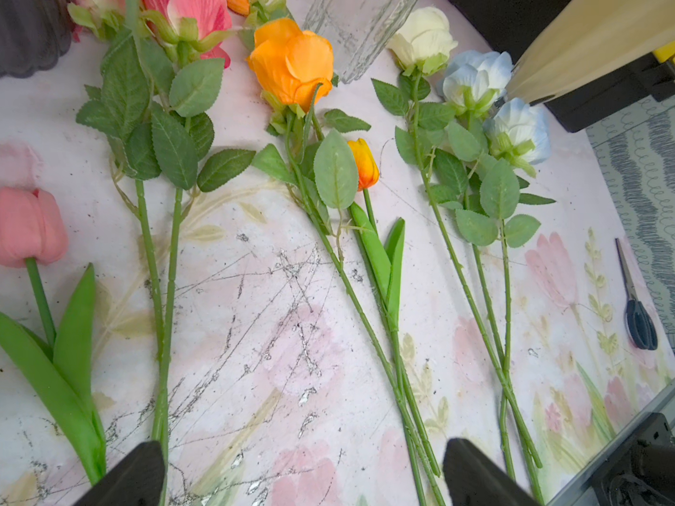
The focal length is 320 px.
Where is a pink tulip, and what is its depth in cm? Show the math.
Location: (23, 227)
Edges: (26, 189), (26, 258)
Size in the image = 258 − 189 = 69 px
Physical size ≈ 3.7 cm
Distance from the camera = focal length × physical size / size in the image = 320 × 3.7 / 69 = 17.2 cm
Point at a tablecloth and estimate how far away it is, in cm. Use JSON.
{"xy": [272, 321], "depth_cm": 25.7}
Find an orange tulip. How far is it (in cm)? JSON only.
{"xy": [364, 163], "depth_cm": 29.2}
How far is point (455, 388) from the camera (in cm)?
32.1
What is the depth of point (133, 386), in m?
0.209
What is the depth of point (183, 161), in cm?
23.8
